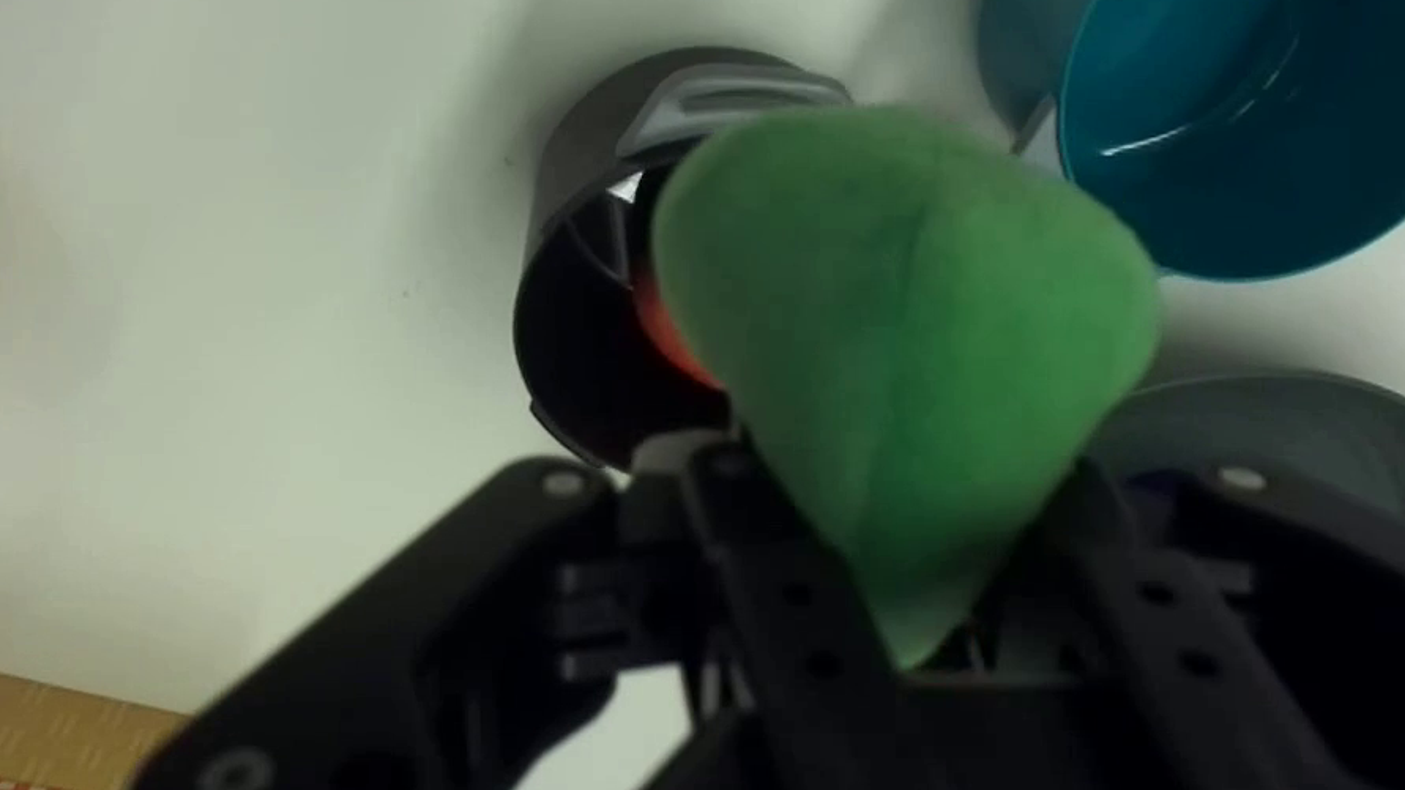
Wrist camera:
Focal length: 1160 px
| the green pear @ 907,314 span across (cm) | 4.8 |
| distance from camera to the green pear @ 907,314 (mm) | 120 |
